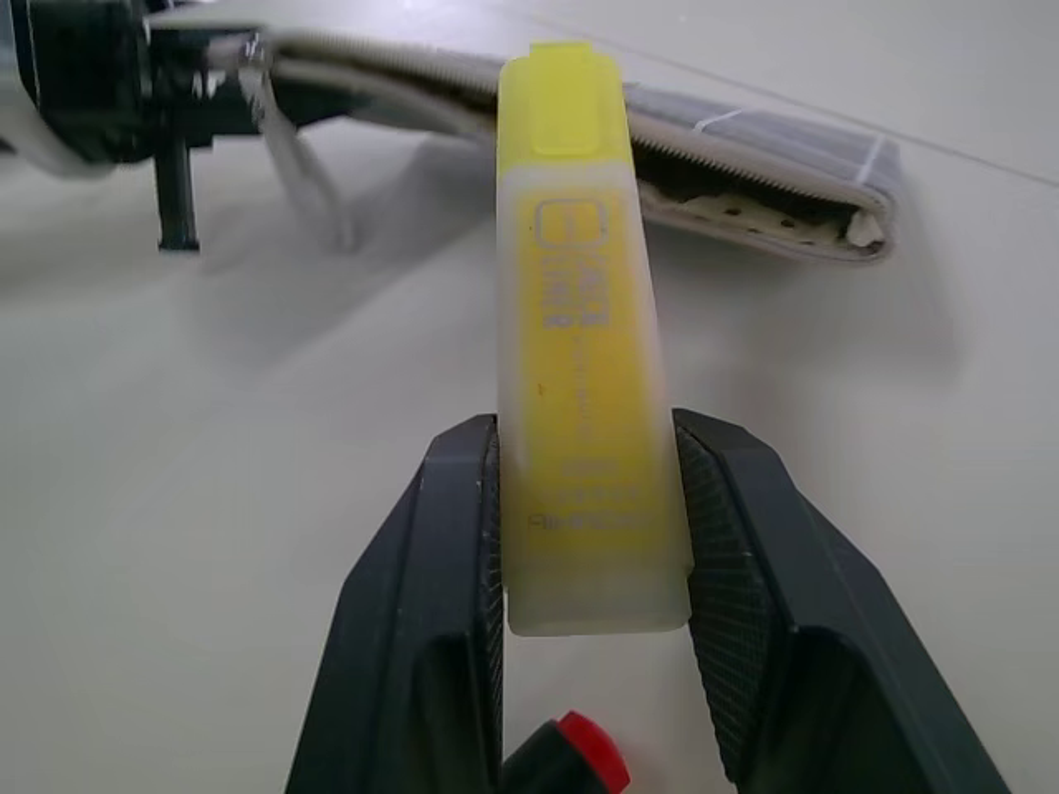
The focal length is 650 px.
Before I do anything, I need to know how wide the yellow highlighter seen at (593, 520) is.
Roughly 2.2 centimetres

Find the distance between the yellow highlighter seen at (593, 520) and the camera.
Roughly 8.0 centimetres

